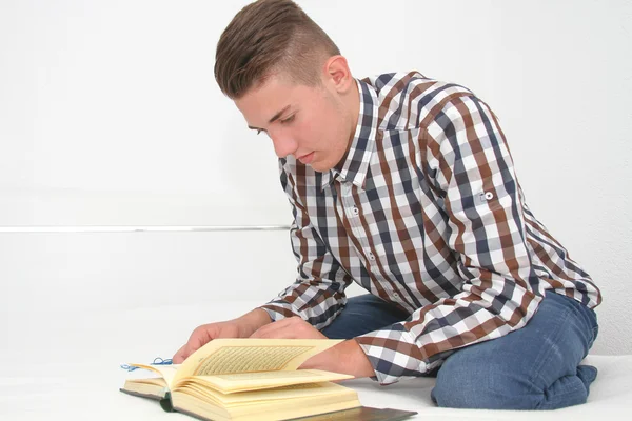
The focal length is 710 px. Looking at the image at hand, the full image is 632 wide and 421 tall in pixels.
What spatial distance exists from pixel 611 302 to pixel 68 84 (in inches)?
68.7

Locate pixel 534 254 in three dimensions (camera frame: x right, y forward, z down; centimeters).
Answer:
(39, 125, 8)

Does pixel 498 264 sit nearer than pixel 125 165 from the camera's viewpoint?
Yes

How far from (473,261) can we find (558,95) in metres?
1.12

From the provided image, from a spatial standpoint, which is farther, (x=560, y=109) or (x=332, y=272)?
(x=560, y=109)

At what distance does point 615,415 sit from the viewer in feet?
3.06

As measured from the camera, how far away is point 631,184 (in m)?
1.89

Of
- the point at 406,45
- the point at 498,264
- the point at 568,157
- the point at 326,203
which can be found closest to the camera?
the point at 498,264

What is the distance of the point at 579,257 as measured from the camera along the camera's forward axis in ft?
6.61

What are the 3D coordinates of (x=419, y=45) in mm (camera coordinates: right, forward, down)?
(350, 2379, -556)

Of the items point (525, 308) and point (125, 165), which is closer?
point (525, 308)

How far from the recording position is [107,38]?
7.48 feet

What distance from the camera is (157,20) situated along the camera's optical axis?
92.5 inches

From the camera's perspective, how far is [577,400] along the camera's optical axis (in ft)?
3.63

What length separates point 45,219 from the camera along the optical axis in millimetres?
2184

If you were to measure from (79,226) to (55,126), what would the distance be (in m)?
0.32

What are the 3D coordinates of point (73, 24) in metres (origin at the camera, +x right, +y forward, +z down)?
(-0.77, 2.24, -0.59)

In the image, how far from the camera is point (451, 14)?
2.29m

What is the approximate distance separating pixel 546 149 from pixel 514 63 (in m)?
0.29

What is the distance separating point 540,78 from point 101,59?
1.37m

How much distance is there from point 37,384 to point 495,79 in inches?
63.6

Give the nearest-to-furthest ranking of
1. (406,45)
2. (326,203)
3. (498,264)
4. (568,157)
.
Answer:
(498,264) < (326,203) < (568,157) < (406,45)

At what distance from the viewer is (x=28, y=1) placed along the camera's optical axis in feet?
7.22
